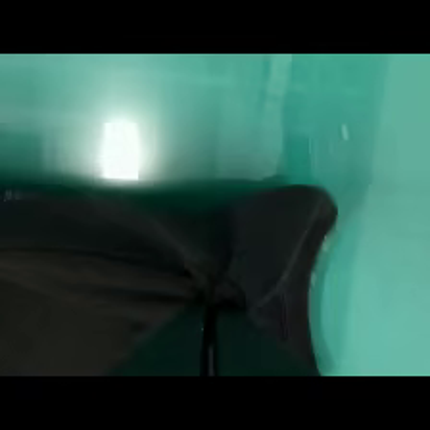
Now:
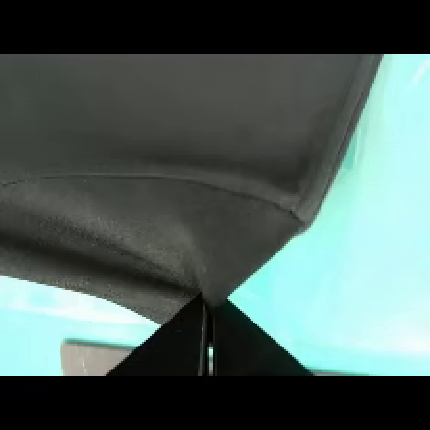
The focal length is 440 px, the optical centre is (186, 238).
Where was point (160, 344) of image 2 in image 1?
on the gripper
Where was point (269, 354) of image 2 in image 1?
on the gripper
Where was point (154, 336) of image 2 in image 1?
on the gripper
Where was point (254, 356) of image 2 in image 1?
on the gripper
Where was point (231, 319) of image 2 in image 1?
on the gripper
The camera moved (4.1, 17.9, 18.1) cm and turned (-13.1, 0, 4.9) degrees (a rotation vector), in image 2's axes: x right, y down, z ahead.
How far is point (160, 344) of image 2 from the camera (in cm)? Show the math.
In image 1: it moves with the camera, so can't triangulate
Depth by eye: about 11.8 cm
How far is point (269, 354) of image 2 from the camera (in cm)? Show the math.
In image 1: it moves with the camera, so can't triangulate
Depth by eye: about 11.5 cm
